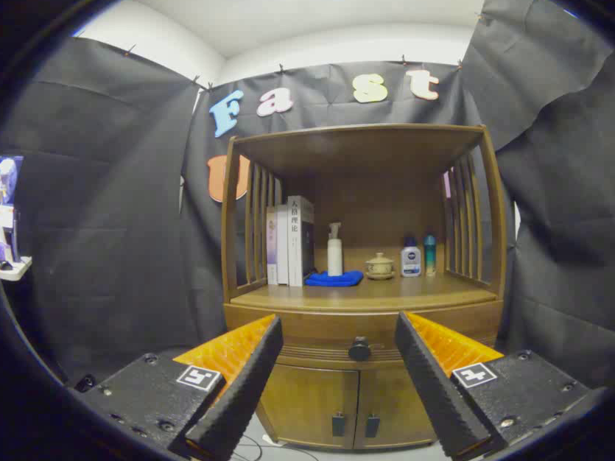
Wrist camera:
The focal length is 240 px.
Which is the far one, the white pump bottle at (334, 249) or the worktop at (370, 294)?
It's the white pump bottle.
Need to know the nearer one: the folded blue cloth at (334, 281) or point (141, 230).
The folded blue cloth at (334, 281) is nearer the lens.
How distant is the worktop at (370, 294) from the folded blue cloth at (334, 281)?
13.7 centimeters or so.
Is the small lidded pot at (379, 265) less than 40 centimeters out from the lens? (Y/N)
N.
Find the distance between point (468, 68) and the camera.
It's about 86.3 centimeters away.
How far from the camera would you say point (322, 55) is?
Roughly 141.2 centimeters from the viewpoint.
